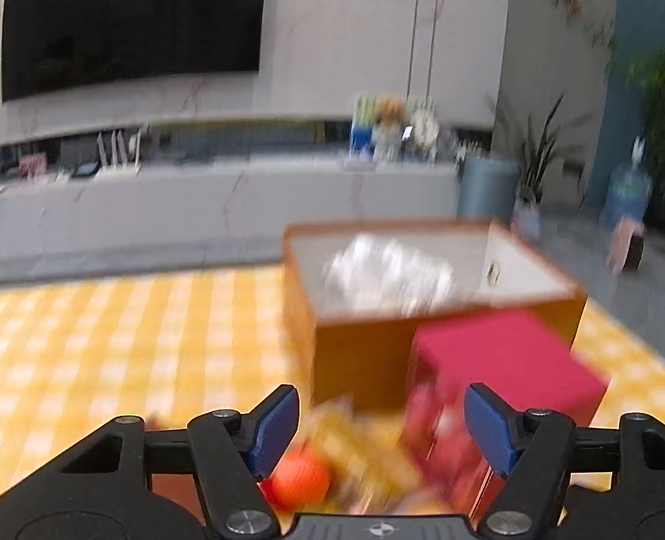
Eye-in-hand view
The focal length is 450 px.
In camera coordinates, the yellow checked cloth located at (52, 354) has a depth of 18.0 in.
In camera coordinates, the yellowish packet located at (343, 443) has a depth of 12.7 in.
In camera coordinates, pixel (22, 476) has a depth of 11.7 in.
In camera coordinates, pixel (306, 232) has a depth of 20.9 in.
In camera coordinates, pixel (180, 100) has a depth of 69.0 in.
